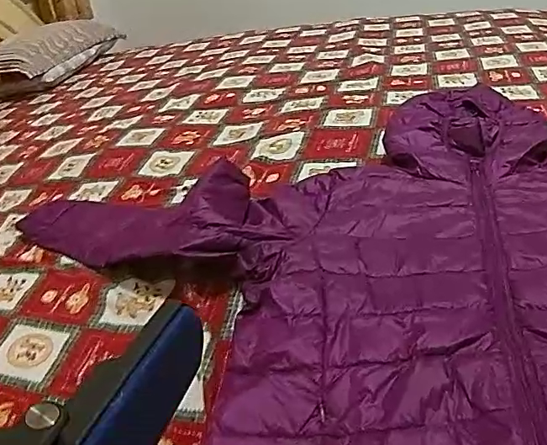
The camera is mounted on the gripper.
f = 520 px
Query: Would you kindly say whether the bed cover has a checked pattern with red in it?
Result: Yes, it does.
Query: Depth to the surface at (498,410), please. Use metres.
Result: 0.306 metres.
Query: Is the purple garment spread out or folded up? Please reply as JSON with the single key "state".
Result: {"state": "spread out"}
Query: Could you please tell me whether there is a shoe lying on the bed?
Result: No, there isn't.
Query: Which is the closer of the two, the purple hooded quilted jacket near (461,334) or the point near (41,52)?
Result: The purple hooded quilted jacket.
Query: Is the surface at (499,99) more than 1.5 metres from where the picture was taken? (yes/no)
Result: No.
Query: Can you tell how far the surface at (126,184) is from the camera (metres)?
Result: 0.777 metres.
